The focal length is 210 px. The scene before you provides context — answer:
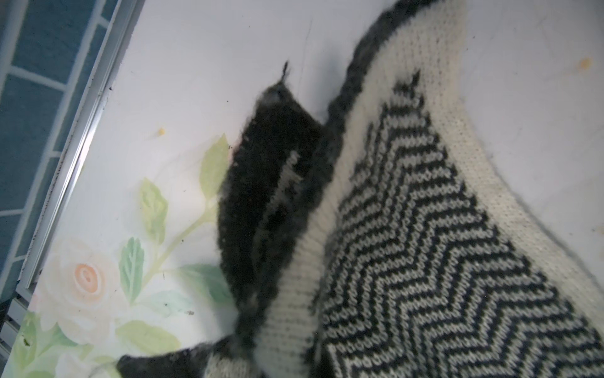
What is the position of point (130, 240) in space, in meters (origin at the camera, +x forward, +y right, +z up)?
(0.154, -0.121, -0.028)

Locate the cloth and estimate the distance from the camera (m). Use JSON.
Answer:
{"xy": [425, 245], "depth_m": 0.116}

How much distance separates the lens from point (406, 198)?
116mm

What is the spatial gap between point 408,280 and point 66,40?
11.56 inches

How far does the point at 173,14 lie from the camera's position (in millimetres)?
130

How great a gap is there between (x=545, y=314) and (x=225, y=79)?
0.21 meters

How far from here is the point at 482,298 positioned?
0.11 m

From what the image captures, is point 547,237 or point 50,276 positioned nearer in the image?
point 547,237

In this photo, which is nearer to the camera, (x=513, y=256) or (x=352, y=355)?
(x=352, y=355)

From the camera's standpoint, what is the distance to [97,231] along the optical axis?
0.16 metres

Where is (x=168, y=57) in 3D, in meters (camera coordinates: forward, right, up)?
(0.134, -0.081, 0.084)

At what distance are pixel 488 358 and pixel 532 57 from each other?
5.64 inches

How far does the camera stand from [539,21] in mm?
100

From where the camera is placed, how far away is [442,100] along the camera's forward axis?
4.33 inches

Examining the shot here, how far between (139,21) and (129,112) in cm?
5.3

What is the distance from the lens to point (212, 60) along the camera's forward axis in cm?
12.9

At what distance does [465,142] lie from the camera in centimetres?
11.0

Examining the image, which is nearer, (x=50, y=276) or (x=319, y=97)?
(x=319, y=97)
